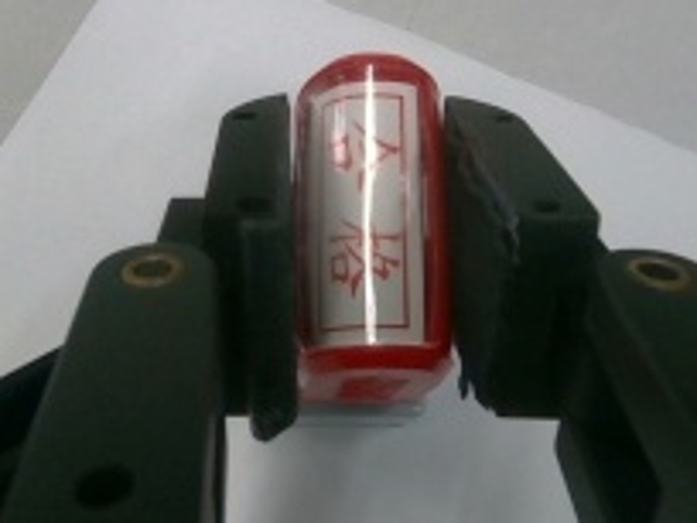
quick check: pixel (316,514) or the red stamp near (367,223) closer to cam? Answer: the red stamp near (367,223)
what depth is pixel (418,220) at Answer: 101 mm
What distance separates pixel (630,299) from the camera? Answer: 77 mm
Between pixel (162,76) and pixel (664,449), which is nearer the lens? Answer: pixel (664,449)
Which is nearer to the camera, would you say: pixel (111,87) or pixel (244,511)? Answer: pixel (244,511)
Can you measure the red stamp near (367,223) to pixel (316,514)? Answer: 56 mm
